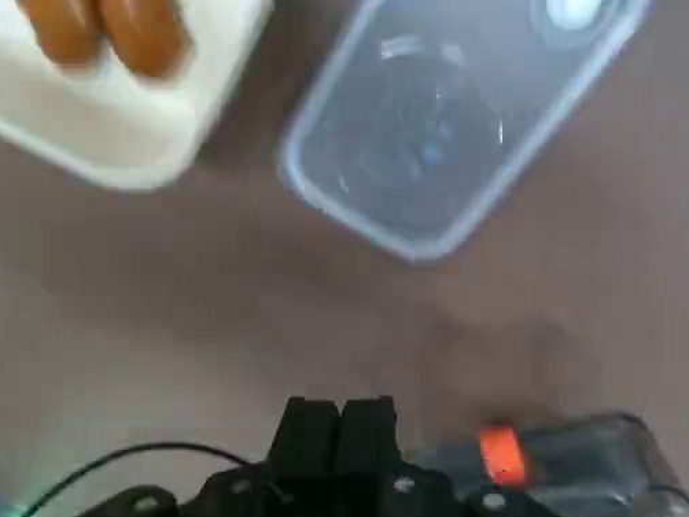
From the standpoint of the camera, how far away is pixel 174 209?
0.319m

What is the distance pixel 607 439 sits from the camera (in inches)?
14.09

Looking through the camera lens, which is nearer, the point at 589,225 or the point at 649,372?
the point at 589,225

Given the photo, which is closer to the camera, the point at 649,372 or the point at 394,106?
the point at 394,106

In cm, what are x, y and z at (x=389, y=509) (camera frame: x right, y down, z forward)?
(0.8, 4.5, 9.4)

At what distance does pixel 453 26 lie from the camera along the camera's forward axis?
25.2 cm

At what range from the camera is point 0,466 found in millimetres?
452

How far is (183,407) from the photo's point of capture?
399mm

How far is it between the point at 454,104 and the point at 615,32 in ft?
0.270

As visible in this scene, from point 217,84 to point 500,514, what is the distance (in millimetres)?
156

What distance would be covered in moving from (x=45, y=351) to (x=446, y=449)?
29.5cm

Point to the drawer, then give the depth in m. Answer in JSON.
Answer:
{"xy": [577, 473], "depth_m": 0.338}

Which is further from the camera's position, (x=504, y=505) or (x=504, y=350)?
(x=504, y=350)

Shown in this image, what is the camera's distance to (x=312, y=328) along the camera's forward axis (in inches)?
13.83

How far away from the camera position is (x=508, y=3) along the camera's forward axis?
0.803 ft

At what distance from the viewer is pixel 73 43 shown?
223 mm

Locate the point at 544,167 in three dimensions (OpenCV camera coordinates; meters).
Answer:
(0.109, -0.049, 0.282)

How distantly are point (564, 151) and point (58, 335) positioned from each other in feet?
1.140
